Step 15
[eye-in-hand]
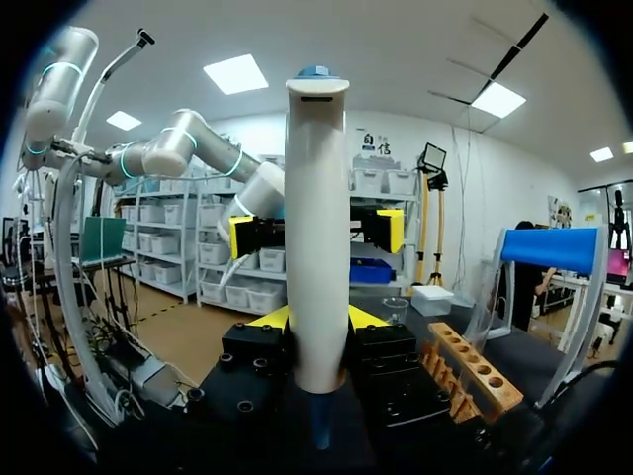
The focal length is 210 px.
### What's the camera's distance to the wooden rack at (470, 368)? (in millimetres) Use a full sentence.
The scene depth at the wooden rack at (470, 368) is 166 mm.

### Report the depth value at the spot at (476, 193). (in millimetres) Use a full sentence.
Looking through the camera, the spot at (476, 193) is about 2258 mm away.

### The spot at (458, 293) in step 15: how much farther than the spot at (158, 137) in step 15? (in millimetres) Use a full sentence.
Taking the spot at (158, 137) in step 15 as the reference, the spot at (458, 293) in step 15 is farther away by 259 mm.

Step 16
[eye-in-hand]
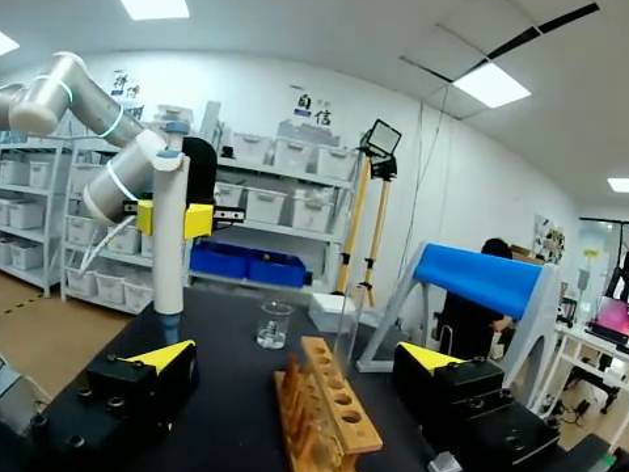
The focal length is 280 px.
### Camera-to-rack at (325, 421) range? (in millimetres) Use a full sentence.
From where the picture was taken, the rack at (325, 421) is about 243 mm away.

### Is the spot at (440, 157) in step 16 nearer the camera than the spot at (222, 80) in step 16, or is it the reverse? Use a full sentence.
Out of the spot at (440, 157) in step 16 and the spot at (222, 80) in step 16, closest to the camera is the spot at (222, 80) in step 16.

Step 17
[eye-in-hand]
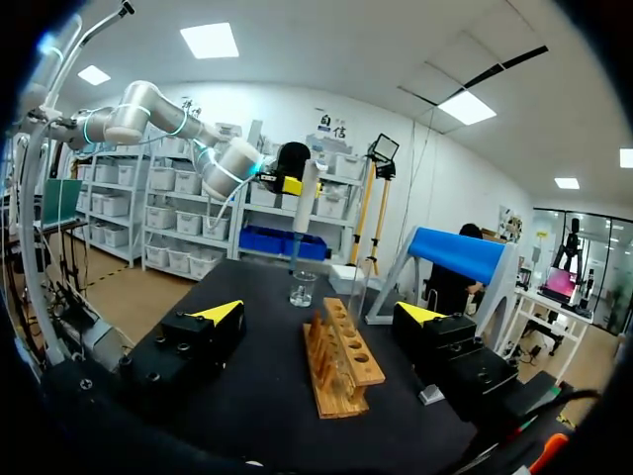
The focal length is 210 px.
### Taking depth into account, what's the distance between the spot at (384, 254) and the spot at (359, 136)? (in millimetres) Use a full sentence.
The distance separating the spot at (384, 254) and the spot at (359, 136) is roughly 1595 mm.

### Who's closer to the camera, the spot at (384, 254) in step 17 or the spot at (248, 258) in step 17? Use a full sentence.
Between the spot at (384, 254) in step 17 and the spot at (248, 258) in step 17, the lens is nearest to the spot at (248, 258) in step 17.

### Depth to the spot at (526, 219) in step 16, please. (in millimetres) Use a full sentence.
The camera is separated from the spot at (526, 219) in step 16 by 3214 mm.

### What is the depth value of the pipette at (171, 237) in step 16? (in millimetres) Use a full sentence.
Along the camera's viewing axis, the pipette at (171, 237) in step 16 is 175 mm out.

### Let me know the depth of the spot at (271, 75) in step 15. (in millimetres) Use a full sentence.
The scene depth at the spot at (271, 75) in step 15 is 1744 mm.

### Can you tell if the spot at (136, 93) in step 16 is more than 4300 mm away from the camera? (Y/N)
N

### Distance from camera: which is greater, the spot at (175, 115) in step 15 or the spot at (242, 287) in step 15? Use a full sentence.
Of the spot at (175, 115) in step 15 and the spot at (242, 287) in step 15, the more remote from the camera is the spot at (242, 287) in step 15.

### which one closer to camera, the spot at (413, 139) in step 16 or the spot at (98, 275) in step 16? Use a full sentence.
Comparing the spot at (413, 139) in step 16 with the spot at (98, 275) in step 16, the nearer to the camera is the spot at (98, 275) in step 16.

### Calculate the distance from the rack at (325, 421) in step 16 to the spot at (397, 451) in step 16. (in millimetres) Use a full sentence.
distance from the rack at (325, 421) in step 16 to the spot at (397, 451) in step 16 is roughly 130 mm

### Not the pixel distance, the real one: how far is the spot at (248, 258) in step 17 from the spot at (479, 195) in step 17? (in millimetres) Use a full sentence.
distance from the spot at (248, 258) in step 17 to the spot at (479, 195) in step 17 is roughly 3823 mm

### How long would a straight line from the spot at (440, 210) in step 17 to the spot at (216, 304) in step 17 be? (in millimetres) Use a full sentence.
The distance from the spot at (440, 210) in step 17 to the spot at (216, 304) in step 17 is 3171 mm.

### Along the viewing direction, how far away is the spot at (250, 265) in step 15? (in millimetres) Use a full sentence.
The scene depth at the spot at (250, 265) in step 15 is 2095 mm.

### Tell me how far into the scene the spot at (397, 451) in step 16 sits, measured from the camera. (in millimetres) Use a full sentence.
Looking through the camera, the spot at (397, 451) in step 16 is about 265 mm away.

